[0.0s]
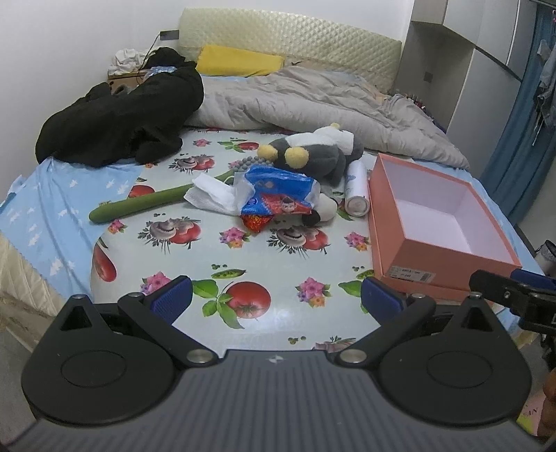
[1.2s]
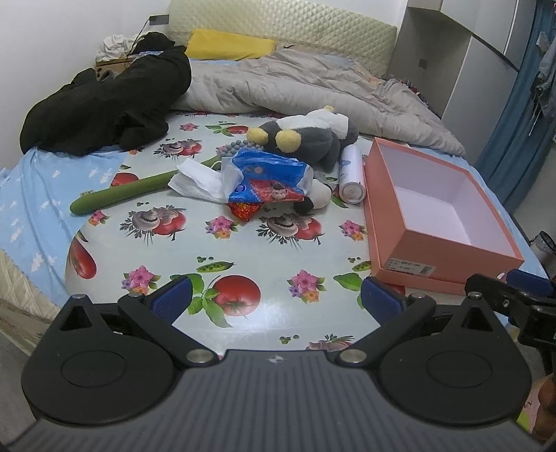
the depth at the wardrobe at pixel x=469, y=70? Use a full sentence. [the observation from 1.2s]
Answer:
The picture puts the wardrobe at pixel x=469, y=70 at a depth of 53.8 in.
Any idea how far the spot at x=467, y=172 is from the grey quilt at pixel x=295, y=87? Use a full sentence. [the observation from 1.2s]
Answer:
The 3D distance between the spot at x=467, y=172 and the grey quilt at pixel x=295, y=87 comes to 24.2 in.
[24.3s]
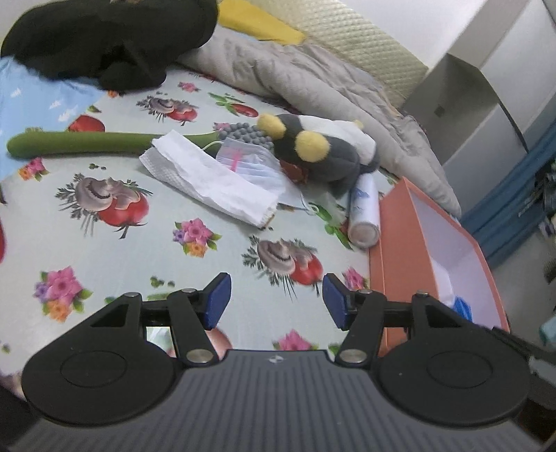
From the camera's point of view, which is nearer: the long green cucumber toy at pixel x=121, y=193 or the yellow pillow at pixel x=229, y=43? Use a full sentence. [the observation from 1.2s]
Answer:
Measured from the camera, the closer of the long green cucumber toy at pixel x=121, y=193 and the yellow pillow at pixel x=229, y=43 is the long green cucumber toy.
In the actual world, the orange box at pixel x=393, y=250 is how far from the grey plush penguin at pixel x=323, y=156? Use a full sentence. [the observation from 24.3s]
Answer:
The segment joining the orange box at pixel x=393, y=250 and the grey plush penguin at pixel x=323, y=156 has a length of 7.5 in.
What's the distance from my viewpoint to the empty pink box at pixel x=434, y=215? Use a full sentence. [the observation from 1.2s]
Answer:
The z-distance from the camera to the empty pink box at pixel x=434, y=215 is 23.0 in.
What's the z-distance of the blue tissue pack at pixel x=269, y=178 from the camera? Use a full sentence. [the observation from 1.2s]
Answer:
The camera's distance to the blue tissue pack at pixel x=269, y=178 comes out to 18.4 in.
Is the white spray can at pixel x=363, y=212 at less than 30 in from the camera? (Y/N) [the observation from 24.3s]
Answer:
Y.
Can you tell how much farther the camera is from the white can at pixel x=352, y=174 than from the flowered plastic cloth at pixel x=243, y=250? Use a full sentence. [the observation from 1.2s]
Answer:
Taking the flowered plastic cloth at pixel x=243, y=250 as the reference, the white can at pixel x=352, y=174 is farther away by 5.3 in.
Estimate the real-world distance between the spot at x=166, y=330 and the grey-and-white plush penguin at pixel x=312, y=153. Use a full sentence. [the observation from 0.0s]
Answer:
The grey-and-white plush penguin at pixel x=312, y=153 lies at a distance from the spot at x=166, y=330 of about 21.6 in.
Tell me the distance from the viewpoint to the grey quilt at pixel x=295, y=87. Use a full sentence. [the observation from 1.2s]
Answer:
Relative to the camera, the grey quilt at pixel x=295, y=87 sits at a depth of 32.0 in.
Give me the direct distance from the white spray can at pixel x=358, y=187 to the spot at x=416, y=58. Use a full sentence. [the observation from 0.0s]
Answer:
The white spray can at pixel x=358, y=187 and the spot at x=416, y=58 are 80.1 in apart.
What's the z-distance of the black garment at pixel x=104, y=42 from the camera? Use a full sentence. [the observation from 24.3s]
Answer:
Along the camera's viewing axis, the black garment at pixel x=104, y=42 is 13.1 in out.
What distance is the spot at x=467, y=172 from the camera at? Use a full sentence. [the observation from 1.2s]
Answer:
Relative to the camera, the spot at x=467, y=172 sits at a depth of 22.4 in.
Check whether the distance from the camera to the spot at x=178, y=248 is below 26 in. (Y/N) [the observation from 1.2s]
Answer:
Y.
